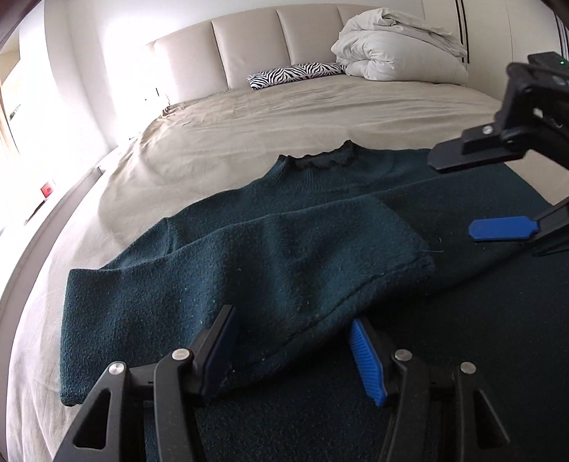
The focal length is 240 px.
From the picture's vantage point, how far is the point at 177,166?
36.2 cm

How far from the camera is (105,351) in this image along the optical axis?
0.359ft

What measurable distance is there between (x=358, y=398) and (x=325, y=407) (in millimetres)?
18

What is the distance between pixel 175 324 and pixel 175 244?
0.271 ft

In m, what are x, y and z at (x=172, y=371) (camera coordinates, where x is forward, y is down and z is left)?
(0.062, 0.046, 0.038)

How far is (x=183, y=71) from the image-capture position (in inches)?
50.19

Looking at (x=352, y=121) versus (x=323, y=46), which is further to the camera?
(x=323, y=46)

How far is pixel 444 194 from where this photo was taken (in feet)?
0.600

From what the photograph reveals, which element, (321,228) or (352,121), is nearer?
(321,228)

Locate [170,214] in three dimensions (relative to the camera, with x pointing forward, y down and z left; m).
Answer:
(0.246, -0.020, 0.130)

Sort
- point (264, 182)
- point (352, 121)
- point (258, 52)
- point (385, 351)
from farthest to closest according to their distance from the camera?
point (258, 52)
point (352, 121)
point (264, 182)
point (385, 351)

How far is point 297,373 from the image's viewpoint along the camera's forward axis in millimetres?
109

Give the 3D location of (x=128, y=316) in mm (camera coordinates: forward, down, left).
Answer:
(130, 58, 110)

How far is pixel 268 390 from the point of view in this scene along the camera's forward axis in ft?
0.340

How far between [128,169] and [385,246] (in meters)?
0.567

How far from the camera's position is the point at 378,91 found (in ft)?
2.045

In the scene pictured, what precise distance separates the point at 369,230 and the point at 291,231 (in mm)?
55

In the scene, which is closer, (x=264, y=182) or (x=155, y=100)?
(x=264, y=182)

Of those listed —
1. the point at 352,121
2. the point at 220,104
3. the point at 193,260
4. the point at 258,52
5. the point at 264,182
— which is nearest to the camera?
the point at 193,260

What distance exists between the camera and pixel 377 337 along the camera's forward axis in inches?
3.30

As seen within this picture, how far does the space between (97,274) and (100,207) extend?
247mm

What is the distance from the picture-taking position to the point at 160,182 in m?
0.330

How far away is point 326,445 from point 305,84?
119.0 cm
